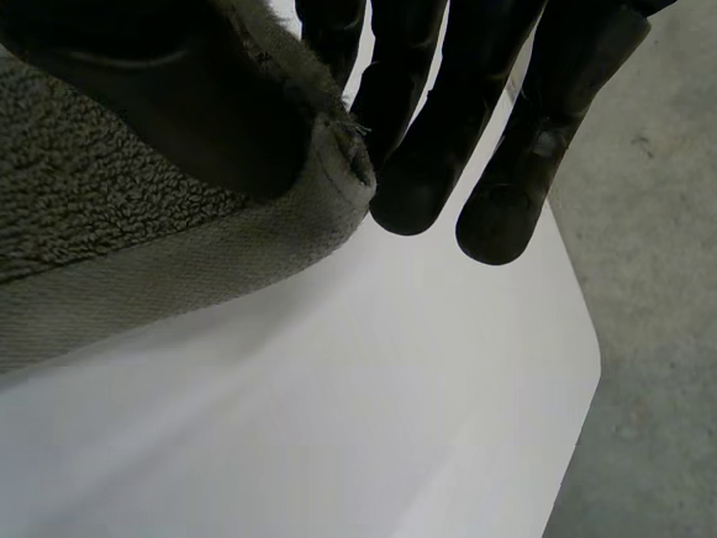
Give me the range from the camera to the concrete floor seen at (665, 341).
0.560 m.
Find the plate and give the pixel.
This photo doesn't show any plate.
